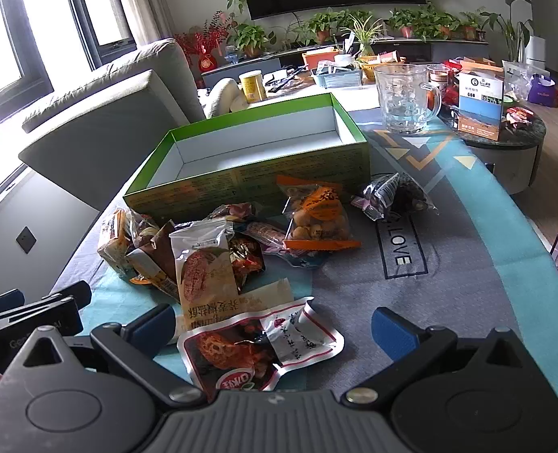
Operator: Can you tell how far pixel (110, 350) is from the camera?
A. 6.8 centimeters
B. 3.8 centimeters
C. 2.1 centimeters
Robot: A
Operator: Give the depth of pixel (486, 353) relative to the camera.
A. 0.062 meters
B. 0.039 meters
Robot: A
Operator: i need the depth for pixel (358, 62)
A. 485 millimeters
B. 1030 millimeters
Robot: B
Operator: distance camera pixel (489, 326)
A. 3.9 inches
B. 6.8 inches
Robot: B
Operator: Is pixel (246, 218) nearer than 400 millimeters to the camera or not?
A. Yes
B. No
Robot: A
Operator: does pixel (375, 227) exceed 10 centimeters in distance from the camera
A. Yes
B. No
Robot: A
